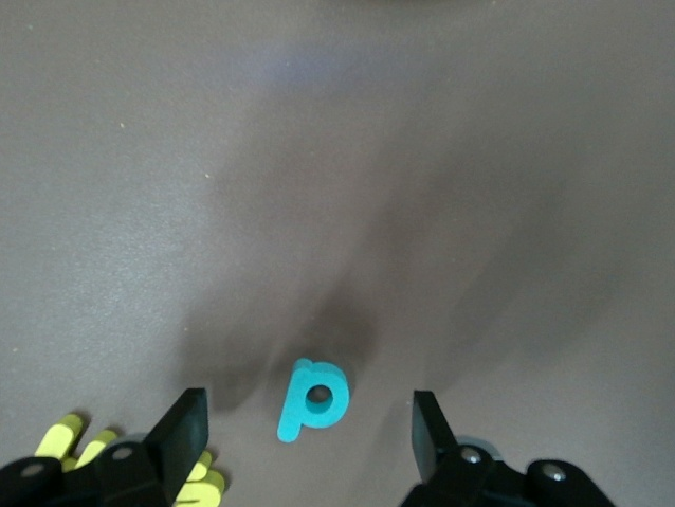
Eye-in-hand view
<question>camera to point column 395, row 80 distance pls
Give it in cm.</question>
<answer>15.0 centimeters.</answer>
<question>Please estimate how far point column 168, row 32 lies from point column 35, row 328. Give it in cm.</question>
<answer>11.9 centimeters.</answer>
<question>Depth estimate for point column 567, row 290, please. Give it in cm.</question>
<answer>16.8 centimeters.</answer>
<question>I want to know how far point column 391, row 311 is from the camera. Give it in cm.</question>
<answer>16.3 centimeters.</answer>
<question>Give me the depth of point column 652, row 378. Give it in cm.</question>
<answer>17.7 centimeters.</answer>
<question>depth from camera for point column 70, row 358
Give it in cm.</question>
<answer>15.5 centimeters.</answer>
